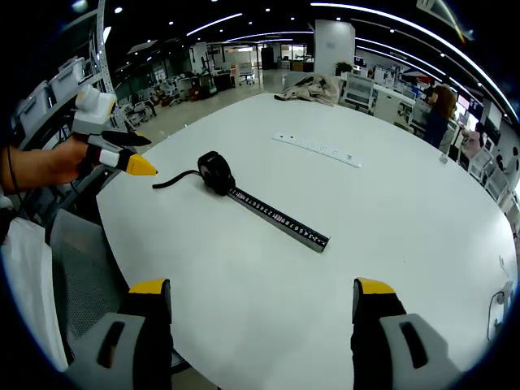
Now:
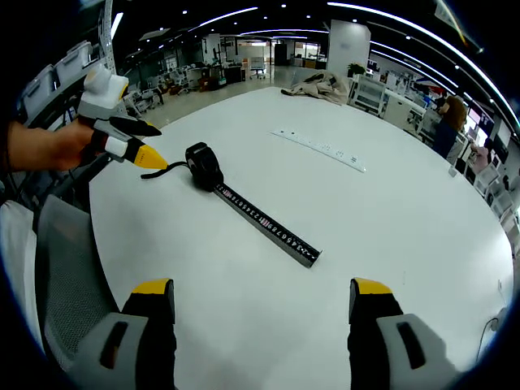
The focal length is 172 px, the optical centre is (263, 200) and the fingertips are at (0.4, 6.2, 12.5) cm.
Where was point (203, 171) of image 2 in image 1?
[217, 177]
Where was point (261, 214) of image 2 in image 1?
[274, 211]
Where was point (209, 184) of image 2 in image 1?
[222, 189]
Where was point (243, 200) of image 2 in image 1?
[256, 200]
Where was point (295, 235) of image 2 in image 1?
[305, 225]
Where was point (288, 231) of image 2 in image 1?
[300, 223]
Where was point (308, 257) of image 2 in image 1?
[319, 243]
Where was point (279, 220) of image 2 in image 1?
[289, 215]
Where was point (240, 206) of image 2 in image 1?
[254, 206]
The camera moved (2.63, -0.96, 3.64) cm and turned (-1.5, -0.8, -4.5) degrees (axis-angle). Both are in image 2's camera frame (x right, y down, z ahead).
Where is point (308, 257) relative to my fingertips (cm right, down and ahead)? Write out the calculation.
Same point in image 1: (319, 243)
Lens distortion: small
With the camera's turn undone = (319, 243) rotated by (1.5, 0.8, 4.5) degrees = (318, 243)
Parallax in y = 243 - 257 = -14 px
Pixels from centre = 243 - 200 = 43 px
Depth = (focal length * move down - pixels from centre * move ahead) / parallax = (172 * (-0.96) - 43 * 3.64) / (-14) = (-165.12 - 156.52) / (-14) = -321.64 / (-14) = 23.0 cm
Right of the camera ~ 6.5 cm
Down from the camera ~ 8.0 cm
From the fingertips = (right, down, depth) - fingertips = (6.5, 8.0, 23.0) - (0.4, 6.2, 12.5) = (6.1, 1.8, 10.5) cm
Is that point where the fingertips would close? no
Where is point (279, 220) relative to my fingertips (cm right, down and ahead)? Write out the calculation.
Same point in image 1: (289, 215)
Lens distortion: too large to triangulate
Depth ~ 29.5 cm
Right of the camera = (x - centre x) * depth / focal length = (279 - 263) * 29.5 / 172 = 2.7 cm
Down from the camera = (y - centre y) * depth / focal length = (220 - 200) * 29.5 / 172 = 3.4 cm
From the fingertips = (right, down, depth) - fingertips = (2.7, 3.4, 29.5) - (0.4, 6.2, 12.5) = (2.3, -2.8, 17.0) cm
Is that point where the fingertips would close? no
